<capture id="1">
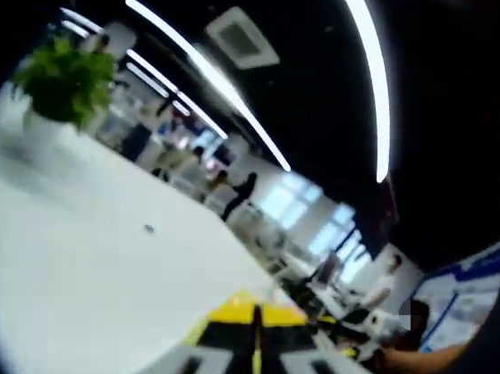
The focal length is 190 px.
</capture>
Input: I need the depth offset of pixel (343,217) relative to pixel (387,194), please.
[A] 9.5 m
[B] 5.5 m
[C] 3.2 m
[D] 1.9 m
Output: [C] 3.2 m
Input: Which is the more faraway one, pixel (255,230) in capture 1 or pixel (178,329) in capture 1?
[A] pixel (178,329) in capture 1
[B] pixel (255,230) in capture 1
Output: [B] pixel (255,230) in capture 1
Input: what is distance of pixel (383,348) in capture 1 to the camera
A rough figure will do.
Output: 0.2 m
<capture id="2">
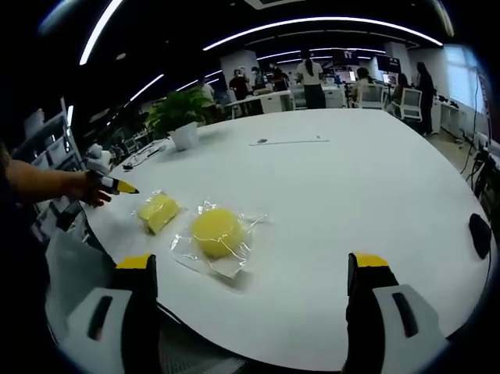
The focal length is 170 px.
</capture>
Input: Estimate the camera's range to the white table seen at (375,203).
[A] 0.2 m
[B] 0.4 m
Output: [A] 0.2 m
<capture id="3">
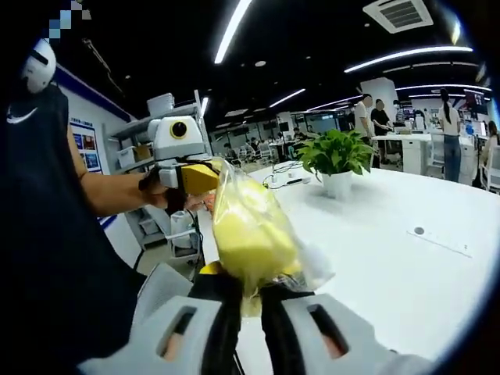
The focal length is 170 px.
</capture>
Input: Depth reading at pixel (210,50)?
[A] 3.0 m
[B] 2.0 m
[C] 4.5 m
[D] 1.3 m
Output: [B] 2.0 m
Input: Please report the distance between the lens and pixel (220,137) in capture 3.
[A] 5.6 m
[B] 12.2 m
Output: [A] 5.6 m
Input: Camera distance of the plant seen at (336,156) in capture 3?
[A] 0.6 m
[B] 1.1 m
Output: [A] 0.6 m
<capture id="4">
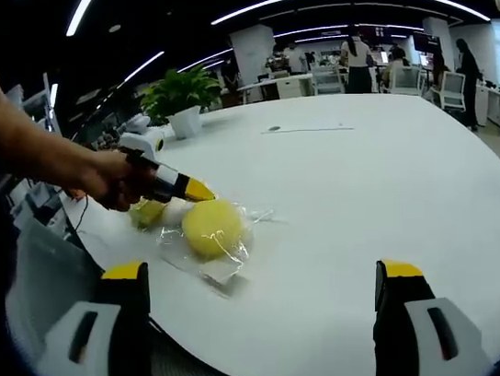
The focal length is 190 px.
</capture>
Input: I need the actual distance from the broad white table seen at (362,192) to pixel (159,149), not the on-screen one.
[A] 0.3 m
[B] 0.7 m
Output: [A] 0.3 m
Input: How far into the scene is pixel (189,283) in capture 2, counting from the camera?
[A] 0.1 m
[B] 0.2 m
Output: [B] 0.2 m
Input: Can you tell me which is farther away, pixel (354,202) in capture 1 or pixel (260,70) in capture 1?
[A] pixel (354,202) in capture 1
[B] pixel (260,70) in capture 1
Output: [A] pixel (354,202) in capture 1
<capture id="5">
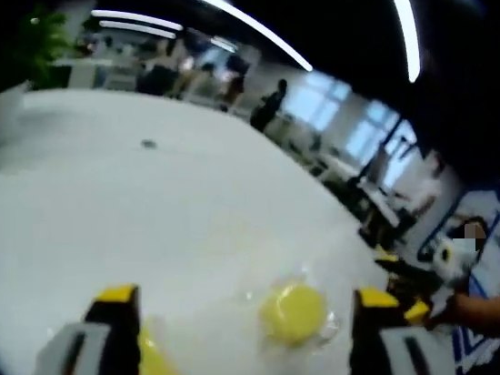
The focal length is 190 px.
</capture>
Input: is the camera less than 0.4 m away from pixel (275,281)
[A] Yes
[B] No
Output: [A] Yes
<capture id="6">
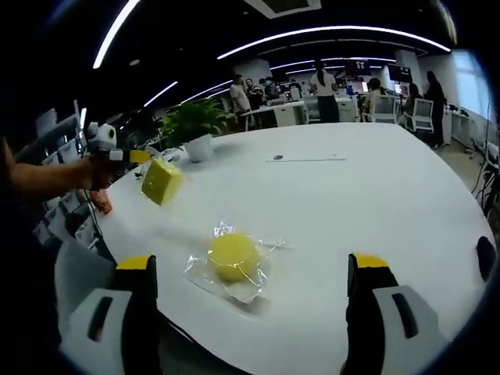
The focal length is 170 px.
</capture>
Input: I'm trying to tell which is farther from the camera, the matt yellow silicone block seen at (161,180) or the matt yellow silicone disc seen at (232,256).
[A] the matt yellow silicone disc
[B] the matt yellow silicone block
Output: [B] the matt yellow silicone block
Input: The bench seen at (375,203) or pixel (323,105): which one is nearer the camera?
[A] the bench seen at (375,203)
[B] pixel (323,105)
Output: [A] the bench seen at (375,203)
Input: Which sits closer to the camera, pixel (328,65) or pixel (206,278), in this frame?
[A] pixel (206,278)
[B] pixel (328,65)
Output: [A] pixel (206,278)
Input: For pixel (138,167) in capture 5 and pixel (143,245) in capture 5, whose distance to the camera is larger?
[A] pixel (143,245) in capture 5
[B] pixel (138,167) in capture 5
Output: [B] pixel (138,167) in capture 5
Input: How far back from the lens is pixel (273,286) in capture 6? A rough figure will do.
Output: 0.2 m
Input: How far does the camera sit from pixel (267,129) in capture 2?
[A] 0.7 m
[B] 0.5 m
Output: [A] 0.7 m
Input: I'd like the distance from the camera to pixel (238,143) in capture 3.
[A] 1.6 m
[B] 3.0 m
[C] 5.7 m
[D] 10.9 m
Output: [C] 5.7 m
